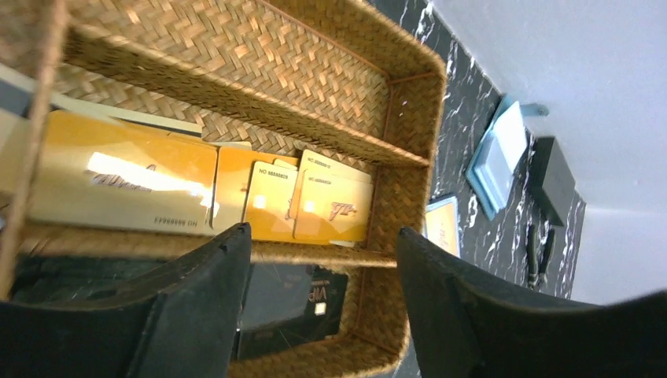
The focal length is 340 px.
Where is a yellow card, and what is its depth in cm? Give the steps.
Position in the image: (334, 209)
Edge pixels: (328, 239), (339, 177)
Apparent span = √((339 − 328)² + (239 − 177)²) = 63 px
Real span ≈ 5.3 cm
Depth = focal length × real span / apparent span = 340 × 5.3 / 63 = 28.6 cm
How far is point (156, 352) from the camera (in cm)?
7.1
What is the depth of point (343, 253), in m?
0.256
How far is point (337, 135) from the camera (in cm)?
23.8
